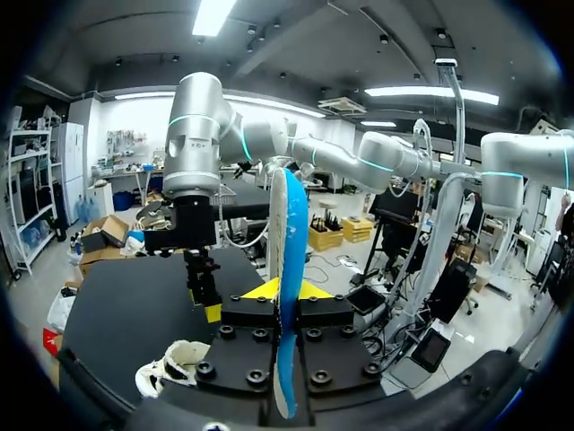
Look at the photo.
Q: What distance separates the insole at <287, 269> from the camera?
A: 0.3 feet.
Q: The spot at pixel <173, 86>: more than 20 feet from the lens or not? (yes/no)
A: No.
Q: For this image, determine the depth of the spot at pixel <360, 76>.
A: 11.1 feet.
Q: Is the spot at pixel <306, 338> nearer to the camera than the spot at pixel <197, 214>, or the other way round?
A: The spot at pixel <306, 338>.
Q: Tell me if the spot at pixel <302, 92> is beyond 20 feet from the camera. (yes/no)
A: No.
Q: Estimate how far from the lens the spot at pixel <199, 124> is.
A: 0.8 feet.
